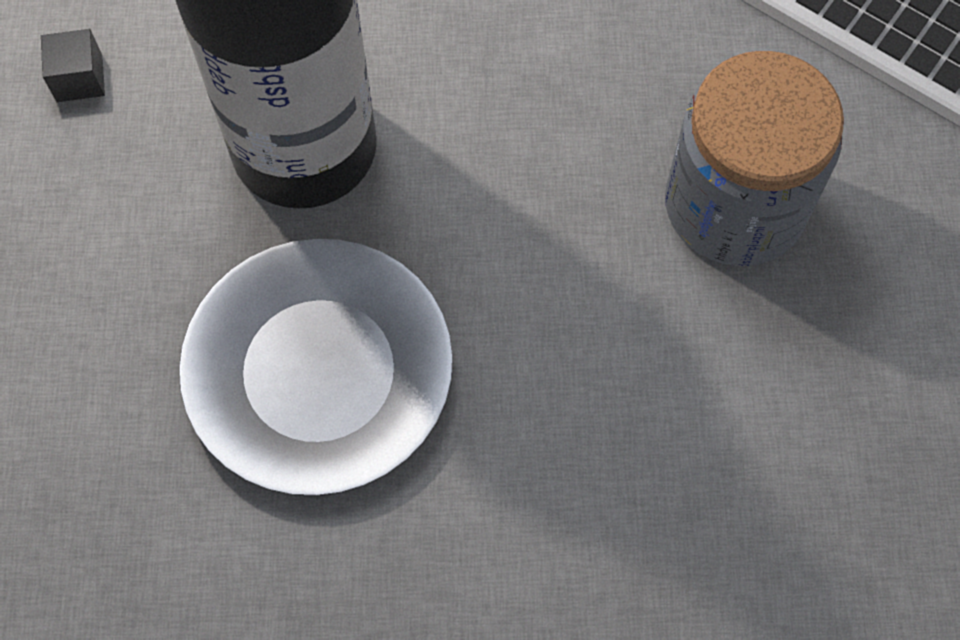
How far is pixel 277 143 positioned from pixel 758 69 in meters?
0.258

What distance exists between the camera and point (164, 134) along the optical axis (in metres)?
0.846

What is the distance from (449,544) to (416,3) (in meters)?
0.344

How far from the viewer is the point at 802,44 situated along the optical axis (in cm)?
86.9

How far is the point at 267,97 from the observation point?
2.328 feet

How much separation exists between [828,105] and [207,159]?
1.185 ft

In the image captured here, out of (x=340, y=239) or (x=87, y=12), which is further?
(x=87, y=12)

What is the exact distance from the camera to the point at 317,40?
2.229 ft

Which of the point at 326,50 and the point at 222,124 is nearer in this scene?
the point at 326,50

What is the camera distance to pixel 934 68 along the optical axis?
0.846 m

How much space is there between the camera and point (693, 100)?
752mm

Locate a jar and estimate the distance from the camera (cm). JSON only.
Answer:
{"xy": [753, 157], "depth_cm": 71.9}

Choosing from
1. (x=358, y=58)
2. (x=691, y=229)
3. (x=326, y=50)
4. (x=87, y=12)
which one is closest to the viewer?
(x=326, y=50)

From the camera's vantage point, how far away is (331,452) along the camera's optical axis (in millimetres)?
764

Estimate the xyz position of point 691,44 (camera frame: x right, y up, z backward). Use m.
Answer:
(0.131, 0.170, -0.869)

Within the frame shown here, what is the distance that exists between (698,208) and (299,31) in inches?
9.52

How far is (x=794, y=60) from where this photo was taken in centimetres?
74.0

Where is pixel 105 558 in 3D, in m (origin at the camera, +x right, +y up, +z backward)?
(-0.200, -0.127, -0.751)
